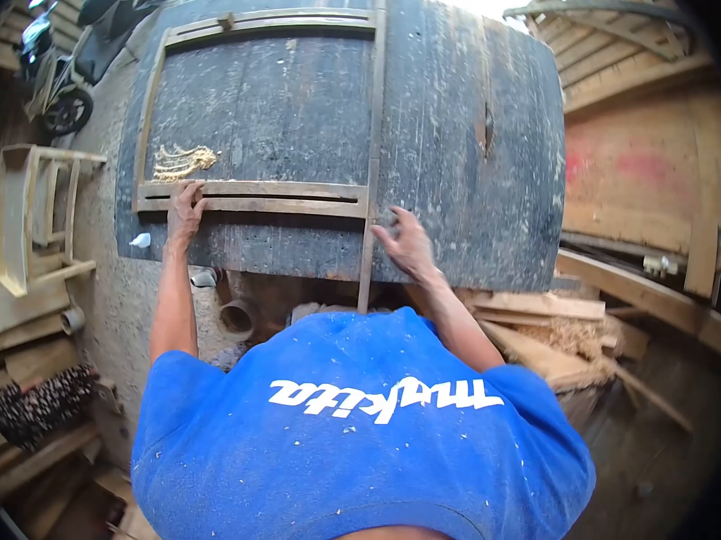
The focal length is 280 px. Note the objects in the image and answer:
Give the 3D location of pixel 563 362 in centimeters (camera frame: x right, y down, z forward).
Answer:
(90.9, 40.8, 93.2)

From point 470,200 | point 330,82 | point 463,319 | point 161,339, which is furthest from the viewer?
point 470,200

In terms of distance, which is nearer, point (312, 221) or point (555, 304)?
point (312, 221)

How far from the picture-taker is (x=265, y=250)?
61.3 centimetres

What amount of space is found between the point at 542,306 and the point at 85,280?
2.962m

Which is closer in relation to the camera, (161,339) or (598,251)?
(161,339)

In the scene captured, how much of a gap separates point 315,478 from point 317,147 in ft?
1.963

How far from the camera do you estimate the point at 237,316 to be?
4.257 ft

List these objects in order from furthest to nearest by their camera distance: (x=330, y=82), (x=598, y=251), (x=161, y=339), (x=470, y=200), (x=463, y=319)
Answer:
(x=598, y=251), (x=470, y=200), (x=330, y=82), (x=463, y=319), (x=161, y=339)

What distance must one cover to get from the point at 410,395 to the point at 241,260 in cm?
52.1

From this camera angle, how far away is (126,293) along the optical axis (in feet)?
4.416

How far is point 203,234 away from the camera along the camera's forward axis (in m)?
0.595

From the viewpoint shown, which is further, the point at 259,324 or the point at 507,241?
the point at 259,324

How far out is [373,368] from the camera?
0.311 m

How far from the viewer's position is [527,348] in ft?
3.584

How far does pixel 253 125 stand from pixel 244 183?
14.4 cm

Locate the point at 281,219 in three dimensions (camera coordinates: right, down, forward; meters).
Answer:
(-0.176, -0.114, 0.595)

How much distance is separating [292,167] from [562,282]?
0.883m

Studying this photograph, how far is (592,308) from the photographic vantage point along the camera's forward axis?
95.2 cm

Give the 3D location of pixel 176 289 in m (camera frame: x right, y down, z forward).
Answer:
(-0.316, 0.035, 0.400)

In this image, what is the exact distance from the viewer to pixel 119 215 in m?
0.551

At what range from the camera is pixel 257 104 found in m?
0.532

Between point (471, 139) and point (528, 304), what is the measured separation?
1020 mm
